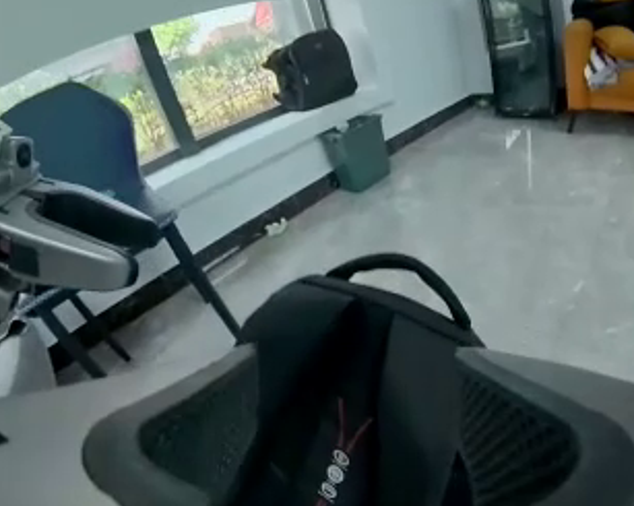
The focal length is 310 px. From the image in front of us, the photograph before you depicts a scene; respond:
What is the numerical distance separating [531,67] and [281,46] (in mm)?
1557

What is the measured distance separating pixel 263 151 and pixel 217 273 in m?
0.570

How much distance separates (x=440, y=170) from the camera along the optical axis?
143.9 cm

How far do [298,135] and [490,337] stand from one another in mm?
1179

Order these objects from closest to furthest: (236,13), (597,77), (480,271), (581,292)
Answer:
(581,292) → (480,271) → (597,77) → (236,13)

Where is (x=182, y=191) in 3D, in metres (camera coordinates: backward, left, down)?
(-1.197, 0.543, -0.236)

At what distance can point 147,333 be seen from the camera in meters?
1.237

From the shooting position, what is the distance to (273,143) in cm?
135.8

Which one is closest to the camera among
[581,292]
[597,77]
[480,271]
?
[581,292]

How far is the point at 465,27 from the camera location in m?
1.869

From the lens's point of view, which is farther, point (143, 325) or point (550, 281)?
point (143, 325)

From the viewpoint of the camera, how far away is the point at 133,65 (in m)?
1.179

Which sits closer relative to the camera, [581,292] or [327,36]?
[581,292]

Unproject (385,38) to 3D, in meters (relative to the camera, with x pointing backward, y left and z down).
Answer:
(-1.524, -0.389, -1.249)

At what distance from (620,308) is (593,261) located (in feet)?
0.608

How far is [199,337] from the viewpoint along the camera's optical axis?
1.118 meters

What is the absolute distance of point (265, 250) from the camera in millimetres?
1363

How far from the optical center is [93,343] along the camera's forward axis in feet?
4.157

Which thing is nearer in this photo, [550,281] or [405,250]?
[550,281]

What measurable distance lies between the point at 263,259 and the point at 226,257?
0.224 m

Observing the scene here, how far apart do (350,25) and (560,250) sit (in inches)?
62.34

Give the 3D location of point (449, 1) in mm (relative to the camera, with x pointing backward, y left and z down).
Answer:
(-1768, -999, -1896)

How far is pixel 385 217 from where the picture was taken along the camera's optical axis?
4.092 feet
